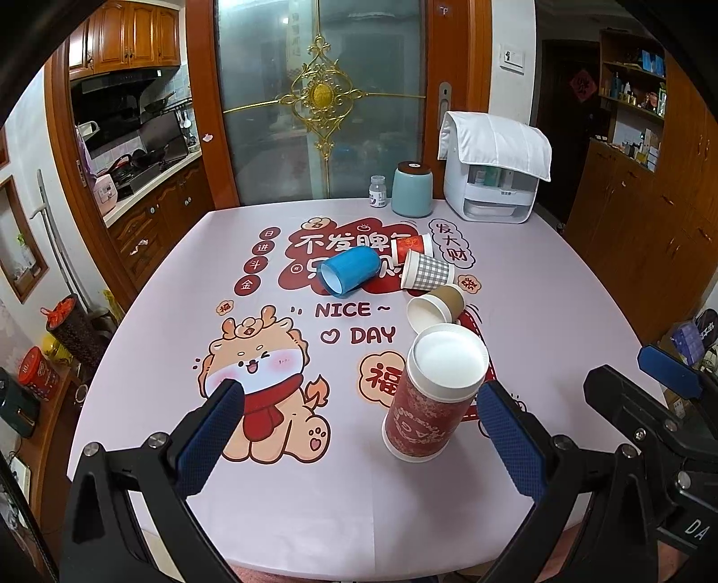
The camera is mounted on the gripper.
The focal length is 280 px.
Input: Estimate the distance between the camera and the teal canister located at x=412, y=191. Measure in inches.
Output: 25.9 in.
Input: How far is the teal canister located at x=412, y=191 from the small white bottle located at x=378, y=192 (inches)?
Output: 4.4 in.
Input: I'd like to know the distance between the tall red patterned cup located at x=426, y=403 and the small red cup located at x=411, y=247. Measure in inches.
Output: 14.4 in.
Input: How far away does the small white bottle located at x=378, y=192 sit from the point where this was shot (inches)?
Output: 28.8 in.
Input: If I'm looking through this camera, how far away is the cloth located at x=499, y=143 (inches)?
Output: 20.8 in.
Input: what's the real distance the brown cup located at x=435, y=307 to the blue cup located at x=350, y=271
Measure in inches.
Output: 6.4 in.
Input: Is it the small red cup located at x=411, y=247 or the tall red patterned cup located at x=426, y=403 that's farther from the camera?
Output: The small red cup.
